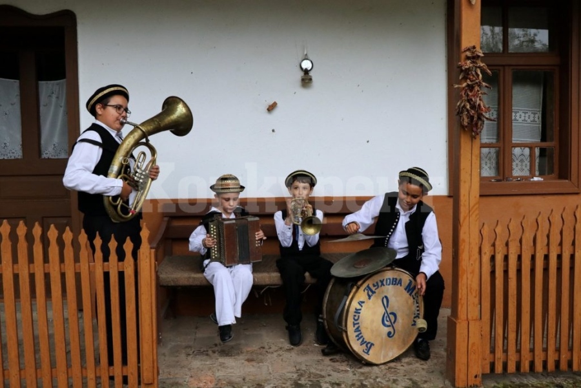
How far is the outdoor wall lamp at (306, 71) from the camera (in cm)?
511.3
